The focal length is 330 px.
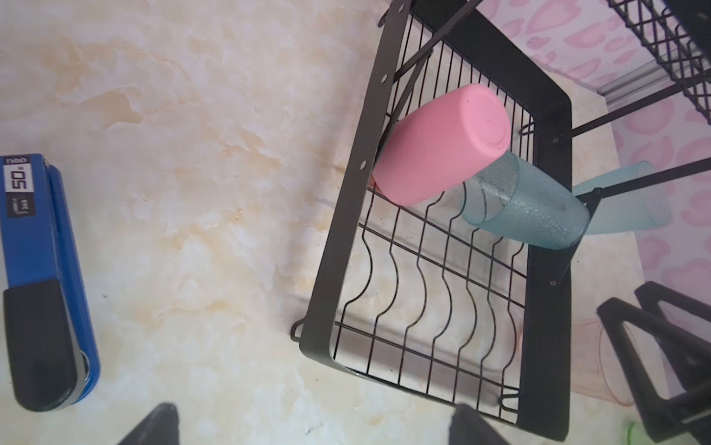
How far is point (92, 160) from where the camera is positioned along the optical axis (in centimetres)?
22.7

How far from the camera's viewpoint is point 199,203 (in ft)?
0.866

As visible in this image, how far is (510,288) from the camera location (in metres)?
0.421

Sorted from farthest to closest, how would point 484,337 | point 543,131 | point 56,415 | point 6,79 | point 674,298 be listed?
1. point 543,131
2. point 484,337
3. point 674,298
4. point 6,79
5. point 56,415

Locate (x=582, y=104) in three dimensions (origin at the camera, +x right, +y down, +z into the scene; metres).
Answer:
(0.419, -0.206, 0.695)

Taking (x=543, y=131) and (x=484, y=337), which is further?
(x=543, y=131)

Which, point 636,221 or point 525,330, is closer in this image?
point 525,330

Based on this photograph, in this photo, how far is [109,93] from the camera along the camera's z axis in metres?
0.243

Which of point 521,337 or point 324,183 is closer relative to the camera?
point 324,183

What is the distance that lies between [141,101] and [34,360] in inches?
7.66

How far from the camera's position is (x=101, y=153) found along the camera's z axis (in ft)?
0.756

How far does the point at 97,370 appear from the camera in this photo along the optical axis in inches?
7.82

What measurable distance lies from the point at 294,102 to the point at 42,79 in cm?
20.8

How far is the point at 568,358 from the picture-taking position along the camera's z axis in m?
0.375

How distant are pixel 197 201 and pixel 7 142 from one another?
0.431ft

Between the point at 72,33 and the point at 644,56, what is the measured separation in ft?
2.925

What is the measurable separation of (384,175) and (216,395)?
9.08 inches

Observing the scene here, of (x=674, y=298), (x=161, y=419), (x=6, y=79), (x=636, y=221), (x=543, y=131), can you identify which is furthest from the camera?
(x=543, y=131)

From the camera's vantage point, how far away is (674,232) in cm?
69.7

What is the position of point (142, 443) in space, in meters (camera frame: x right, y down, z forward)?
(-0.050, 0.048, 0.069)

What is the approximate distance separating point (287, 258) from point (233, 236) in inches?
2.08

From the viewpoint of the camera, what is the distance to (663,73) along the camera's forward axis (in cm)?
71.5

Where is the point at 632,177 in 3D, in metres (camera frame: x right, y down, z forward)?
(0.325, -0.049, 0.447)
